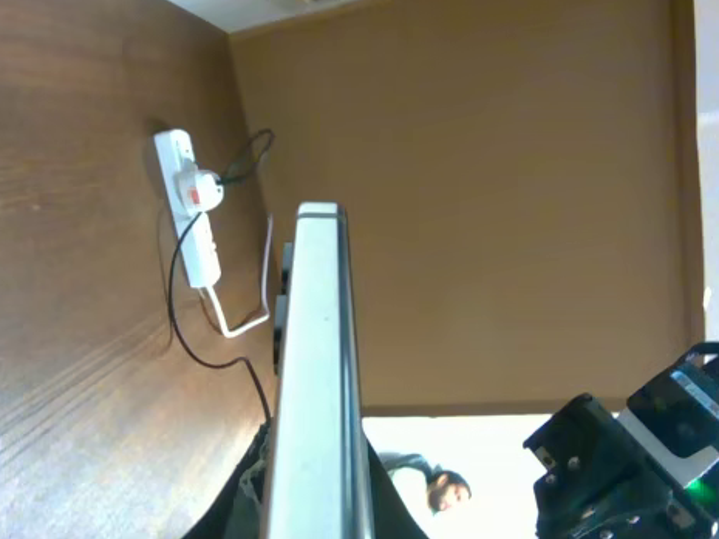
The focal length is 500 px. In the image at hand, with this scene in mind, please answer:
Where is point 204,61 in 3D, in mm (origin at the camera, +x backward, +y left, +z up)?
(-806, 255, 344)

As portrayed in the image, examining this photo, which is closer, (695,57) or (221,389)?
(221,389)

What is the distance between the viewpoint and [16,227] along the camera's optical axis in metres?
0.371

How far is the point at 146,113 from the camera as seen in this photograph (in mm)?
597

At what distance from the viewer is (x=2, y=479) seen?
1.078ft

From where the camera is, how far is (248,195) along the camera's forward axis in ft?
3.039

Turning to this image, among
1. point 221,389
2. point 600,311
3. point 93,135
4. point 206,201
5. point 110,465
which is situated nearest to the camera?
point 110,465

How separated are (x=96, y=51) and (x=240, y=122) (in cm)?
44.7

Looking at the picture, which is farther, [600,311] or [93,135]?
[600,311]

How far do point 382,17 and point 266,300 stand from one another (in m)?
0.558

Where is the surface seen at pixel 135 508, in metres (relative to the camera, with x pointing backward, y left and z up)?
(-0.469, 0.217, -0.233)

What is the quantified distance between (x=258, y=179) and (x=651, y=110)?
717 mm

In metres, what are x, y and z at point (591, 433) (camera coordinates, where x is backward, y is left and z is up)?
(-0.327, -0.145, -0.103)

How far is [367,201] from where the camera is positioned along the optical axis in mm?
986

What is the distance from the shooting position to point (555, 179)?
93.2 cm

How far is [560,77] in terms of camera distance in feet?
2.932

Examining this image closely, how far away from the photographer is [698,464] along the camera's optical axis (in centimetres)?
30.8

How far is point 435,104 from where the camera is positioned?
927mm

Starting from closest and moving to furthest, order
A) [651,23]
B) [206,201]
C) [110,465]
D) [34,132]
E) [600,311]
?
[34,132] → [110,465] → [206,201] → [651,23] → [600,311]

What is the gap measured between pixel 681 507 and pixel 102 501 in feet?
1.435

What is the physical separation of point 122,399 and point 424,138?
69.3cm

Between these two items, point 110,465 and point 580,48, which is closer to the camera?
point 110,465

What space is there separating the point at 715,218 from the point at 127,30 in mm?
2773
